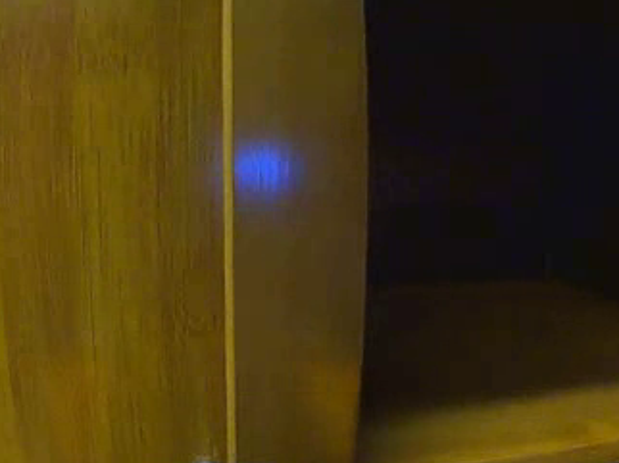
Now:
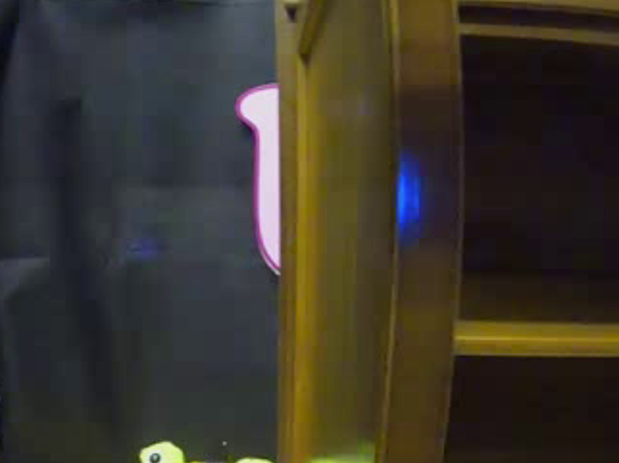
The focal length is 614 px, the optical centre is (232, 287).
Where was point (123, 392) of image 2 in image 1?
out of view
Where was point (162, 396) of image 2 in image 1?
out of view
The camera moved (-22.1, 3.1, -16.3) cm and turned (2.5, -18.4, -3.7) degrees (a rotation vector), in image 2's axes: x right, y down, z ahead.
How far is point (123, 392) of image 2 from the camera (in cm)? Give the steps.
Same point in image 1: out of view, so can't triangulate
Estimated depth ~ 77.0 cm
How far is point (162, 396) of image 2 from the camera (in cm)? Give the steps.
Same point in image 1: out of view, so can't triangulate
Estimated depth ~ 77.3 cm
